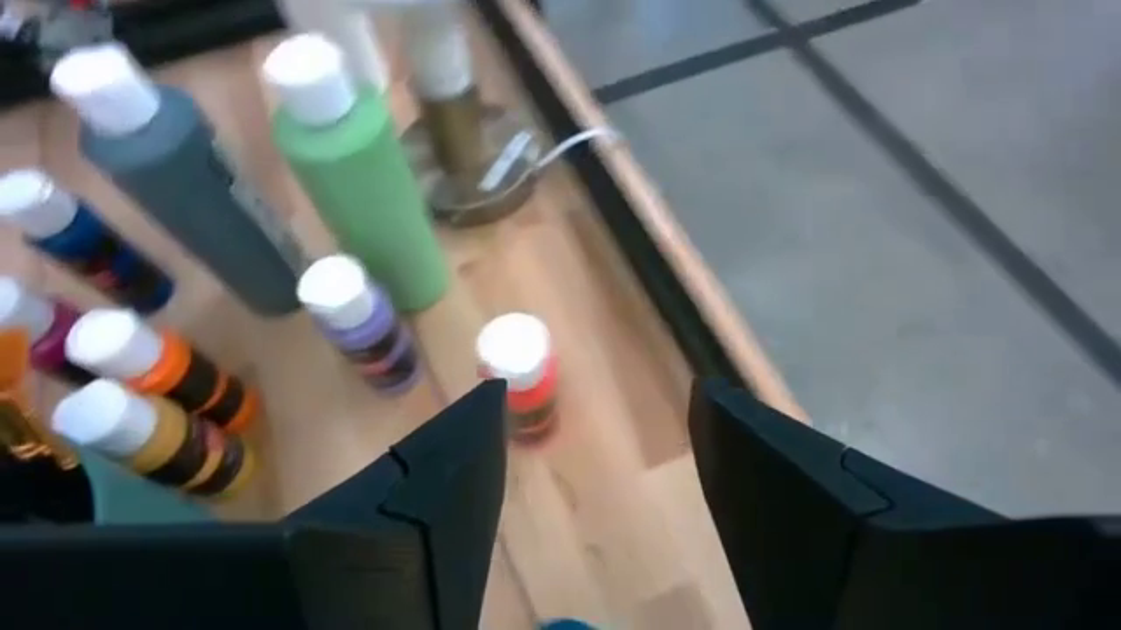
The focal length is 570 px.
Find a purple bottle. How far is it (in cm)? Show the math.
Position in the image: (344, 300)
Opposite edges: (337, 345), (390, 302)
Size in pixels = sqrt((390 - 337)**2 + (345 - 302)**2) = 68 px
True size ~ 3.0 cm
Distance from the camera = focal length * true size / size in pixels = 570 * 3.0 / 68 = 25.1 cm
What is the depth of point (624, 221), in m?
0.357
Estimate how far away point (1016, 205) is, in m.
1.400
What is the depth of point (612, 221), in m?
0.363
